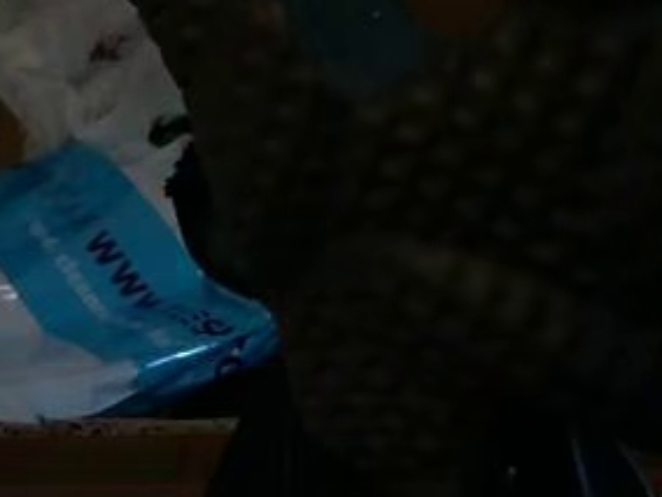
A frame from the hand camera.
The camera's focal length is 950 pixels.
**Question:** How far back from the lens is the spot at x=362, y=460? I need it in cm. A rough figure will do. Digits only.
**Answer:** 7

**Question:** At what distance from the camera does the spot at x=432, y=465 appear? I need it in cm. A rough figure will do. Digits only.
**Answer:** 6

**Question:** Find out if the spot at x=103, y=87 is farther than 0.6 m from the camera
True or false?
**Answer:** False.

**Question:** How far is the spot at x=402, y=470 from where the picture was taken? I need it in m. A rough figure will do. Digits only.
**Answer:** 0.06

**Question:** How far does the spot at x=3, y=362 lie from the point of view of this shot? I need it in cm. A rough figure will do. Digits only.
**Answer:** 33

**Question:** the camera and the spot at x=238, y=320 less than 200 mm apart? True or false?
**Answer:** False.

